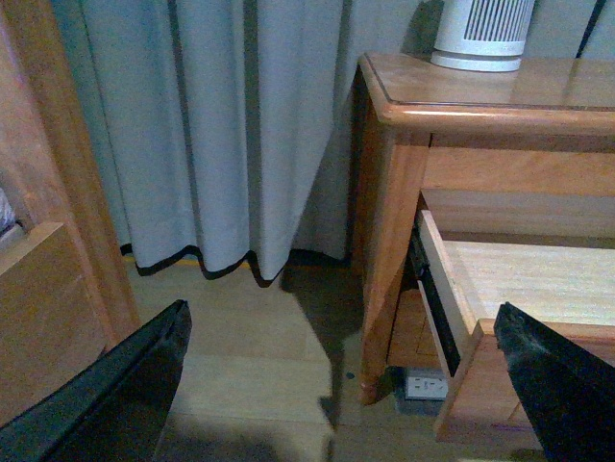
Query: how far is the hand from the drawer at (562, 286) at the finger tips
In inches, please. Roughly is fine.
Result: 15 inches
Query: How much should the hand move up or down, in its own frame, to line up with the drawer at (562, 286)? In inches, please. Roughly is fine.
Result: 7 inches down
